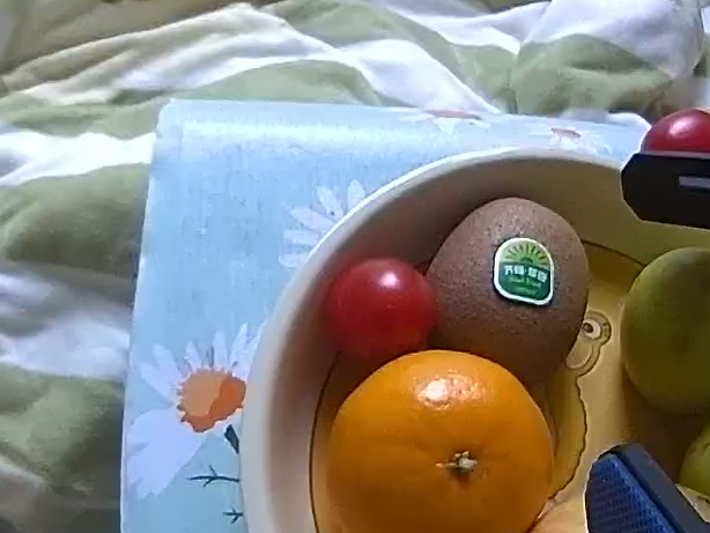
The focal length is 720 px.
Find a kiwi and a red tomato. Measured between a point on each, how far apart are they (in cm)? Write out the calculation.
Kiwi: at (511, 278), depth ≈ 19.1 cm
Red tomato: at (376, 309), depth ≈ 18.8 cm
Gap across the image ≈ 3.9 cm
Depth gap = 19.1 - 18.8 = 0.3 cm
Total distance = √(gap across the image² + depth gap²) = √(3.9² + 0.3²) = 3.9 cm
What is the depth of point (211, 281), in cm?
23.4
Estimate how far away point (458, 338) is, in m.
0.192
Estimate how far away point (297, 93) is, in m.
0.461
